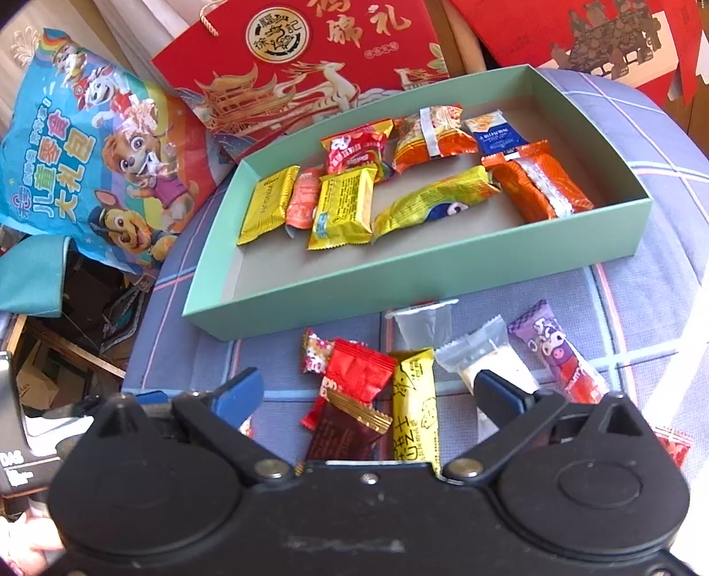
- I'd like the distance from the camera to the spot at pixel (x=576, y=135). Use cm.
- 22.9 centimetres.
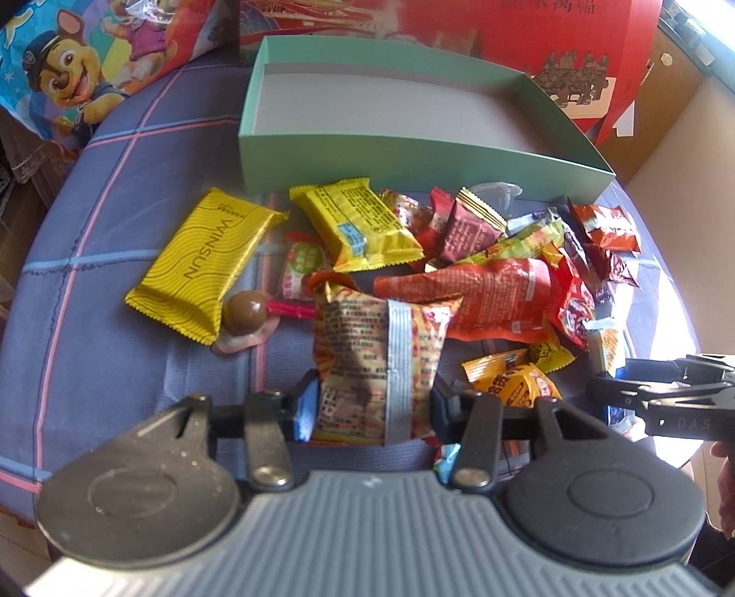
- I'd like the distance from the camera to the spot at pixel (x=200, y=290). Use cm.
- 18.6 centimetres.
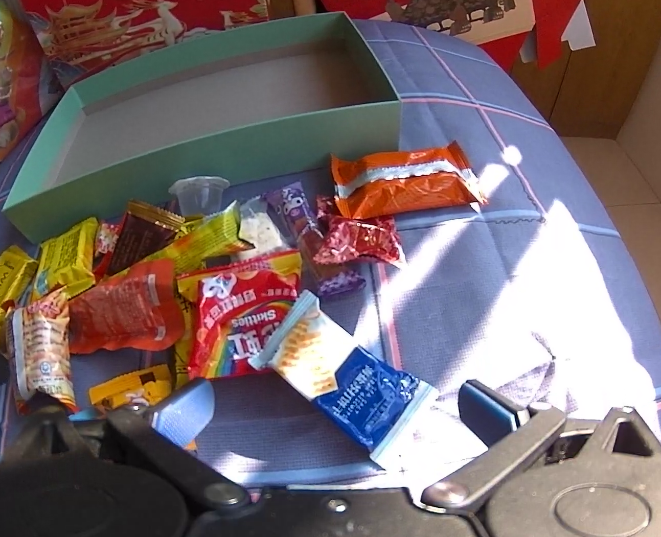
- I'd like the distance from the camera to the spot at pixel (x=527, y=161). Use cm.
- 32.8 centimetres.
